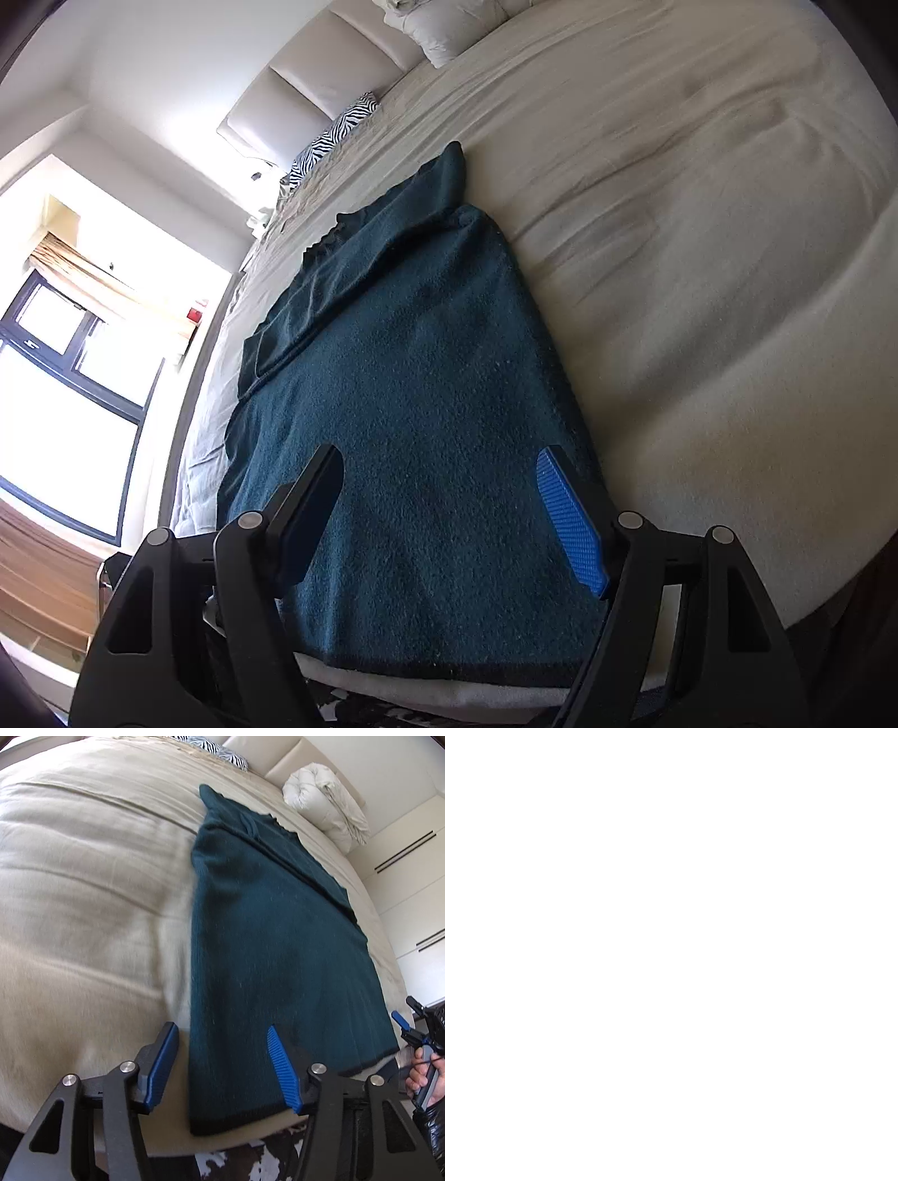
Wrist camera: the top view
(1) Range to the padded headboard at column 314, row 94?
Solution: 54.9 in
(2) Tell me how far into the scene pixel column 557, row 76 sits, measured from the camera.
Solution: 13.7 in
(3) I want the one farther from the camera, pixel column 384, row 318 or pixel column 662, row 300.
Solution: pixel column 384, row 318
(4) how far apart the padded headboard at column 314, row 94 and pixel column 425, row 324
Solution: 76.5 in
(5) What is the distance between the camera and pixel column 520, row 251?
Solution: 9.8 in
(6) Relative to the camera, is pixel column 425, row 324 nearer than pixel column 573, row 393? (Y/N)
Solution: N
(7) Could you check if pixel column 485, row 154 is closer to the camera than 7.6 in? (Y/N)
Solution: N
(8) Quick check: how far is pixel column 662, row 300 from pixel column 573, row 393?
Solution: 2.9 in
